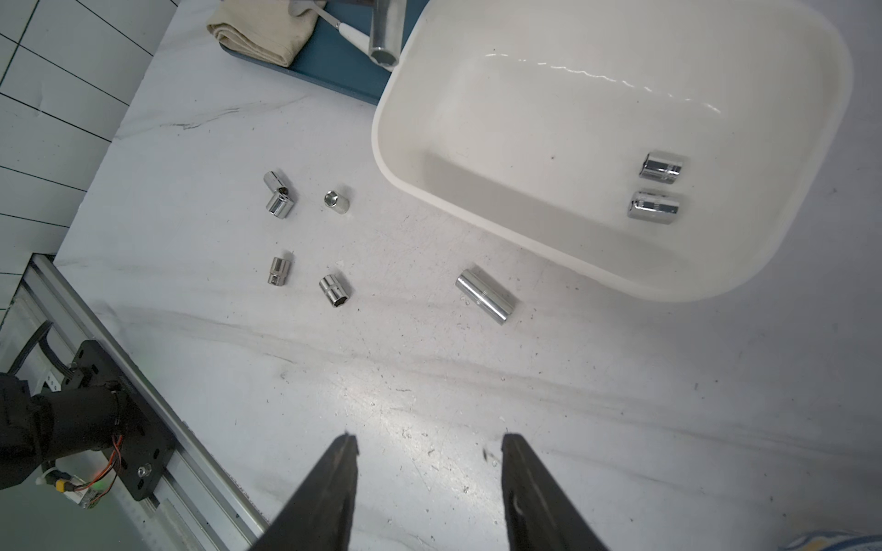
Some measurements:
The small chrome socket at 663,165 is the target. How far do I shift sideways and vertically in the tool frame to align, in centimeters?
16.0 centimeters to the right, 5.6 centimeters up.
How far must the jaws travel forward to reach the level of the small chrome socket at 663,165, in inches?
6.4 inches.
